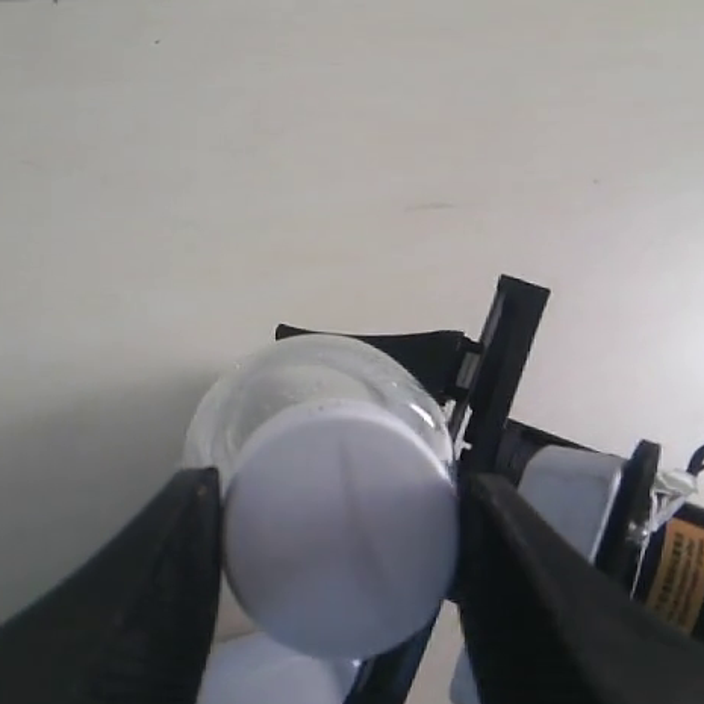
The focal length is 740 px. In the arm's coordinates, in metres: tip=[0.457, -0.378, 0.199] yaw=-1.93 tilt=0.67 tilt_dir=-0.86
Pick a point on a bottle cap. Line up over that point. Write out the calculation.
Bottle cap: pixel (339, 530)
Where the gripper would land: (159, 508)
Offset right in the image ≈ -0.009 m, after correcting for the viewing angle (in raw pixels, the point is right of the landing spot)
Offset up in the image ≈ 0.001 m
Image right, in the arm's axes = (cos(yaw), sin(yaw)) = (cos(-1.93), sin(-1.93)) = (-0.352, -0.936)
Image up, in the arm's axes = (-sin(yaw), cos(yaw)) = (0.936, -0.352)
Move = offset right * image right + offset up * image up = -0.009 * (-0.352, -0.936) + 0.001 * (0.936, -0.352) = (0.004, 0.008) m
New position = tip + move = (0.457, -0.378) + (0.004, 0.008) = (0.461, -0.370) m
Length of the move = sqrt(0.004^2 + 0.008^2) = 0.009 m
Lined up to begin with (within 0.02 m)? 0.009 < 0.02, so yes
